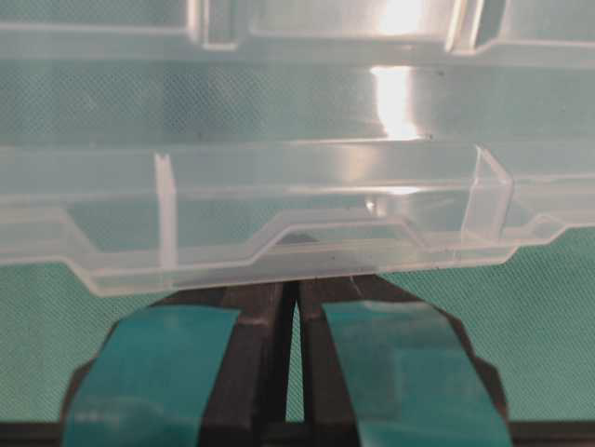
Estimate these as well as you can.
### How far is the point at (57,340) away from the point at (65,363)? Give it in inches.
0.4 inches

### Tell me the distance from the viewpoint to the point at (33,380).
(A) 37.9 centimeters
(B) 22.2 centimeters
B

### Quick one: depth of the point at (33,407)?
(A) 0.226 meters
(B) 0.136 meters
A

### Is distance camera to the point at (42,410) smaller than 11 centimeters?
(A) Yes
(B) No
B

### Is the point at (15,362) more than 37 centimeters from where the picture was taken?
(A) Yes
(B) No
B

